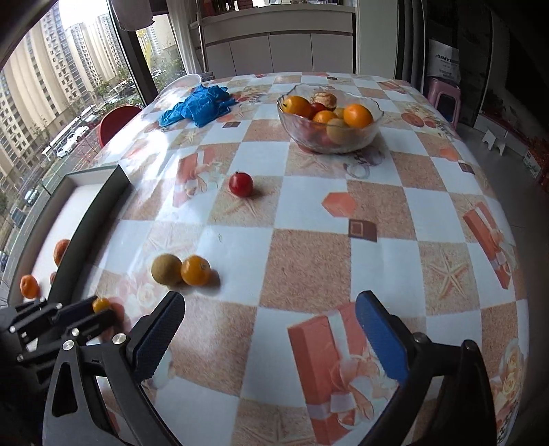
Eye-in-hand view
Calling sorted(objects, key=lambda o: o.y) on pixel coordinates with y pointing down, which is last, the tan fruit at (166, 265) or the red tomato at (241, 183)?
the tan fruit
For the slowest grab of the tan fruit at (166, 265), should the gripper parked at the right or left edge of the picture be used?
right
If the photo is revealed on screen with an upward wipe, which of the small orange fruit at (195, 268) or the red tomato at (241, 183) shows up first?
the small orange fruit
